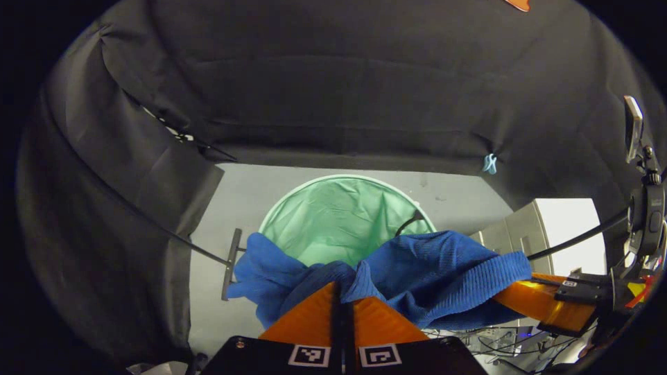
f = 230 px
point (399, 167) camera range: 102.3 cm
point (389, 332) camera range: 8.1 cm
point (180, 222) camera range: 72.1 cm
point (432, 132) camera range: 82.2 cm
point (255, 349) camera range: 6.1 cm
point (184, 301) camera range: 57.0 cm
